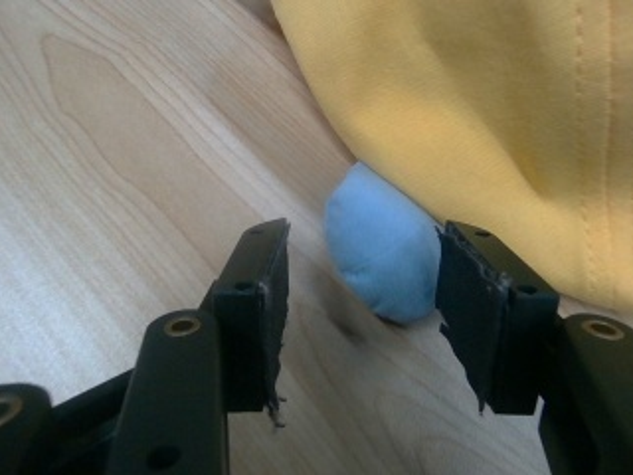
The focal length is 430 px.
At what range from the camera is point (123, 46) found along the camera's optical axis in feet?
0.494

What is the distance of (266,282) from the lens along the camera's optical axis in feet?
0.245

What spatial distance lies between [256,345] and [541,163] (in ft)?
0.290

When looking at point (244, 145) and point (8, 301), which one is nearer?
point (8, 301)

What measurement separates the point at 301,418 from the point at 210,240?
0.181 ft

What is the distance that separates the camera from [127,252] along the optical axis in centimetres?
12.2

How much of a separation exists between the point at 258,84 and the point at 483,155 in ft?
0.260

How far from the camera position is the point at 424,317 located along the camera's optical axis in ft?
0.402

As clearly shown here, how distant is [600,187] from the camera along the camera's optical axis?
107 millimetres

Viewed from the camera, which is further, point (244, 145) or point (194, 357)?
point (244, 145)

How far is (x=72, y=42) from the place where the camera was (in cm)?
14.9

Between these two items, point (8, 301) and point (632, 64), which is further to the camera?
point (8, 301)

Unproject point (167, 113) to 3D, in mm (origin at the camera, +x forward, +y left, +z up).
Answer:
(142, 49, 41)

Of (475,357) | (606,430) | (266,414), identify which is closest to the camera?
(606,430)

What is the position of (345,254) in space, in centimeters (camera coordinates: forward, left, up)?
(11.8, -0.8, -0.5)

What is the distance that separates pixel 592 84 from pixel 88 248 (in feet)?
0.441

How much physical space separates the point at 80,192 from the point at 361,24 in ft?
0.313

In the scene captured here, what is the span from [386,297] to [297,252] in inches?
1.17

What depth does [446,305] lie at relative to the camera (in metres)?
0.092

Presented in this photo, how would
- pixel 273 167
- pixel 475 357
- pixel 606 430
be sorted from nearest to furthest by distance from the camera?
pixel 606 430 → pixel 475 357 → pixel 273 167

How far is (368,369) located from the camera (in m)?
0.116

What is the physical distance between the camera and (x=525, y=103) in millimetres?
108

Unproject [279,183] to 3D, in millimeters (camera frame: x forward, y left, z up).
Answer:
(135, 11, 17)
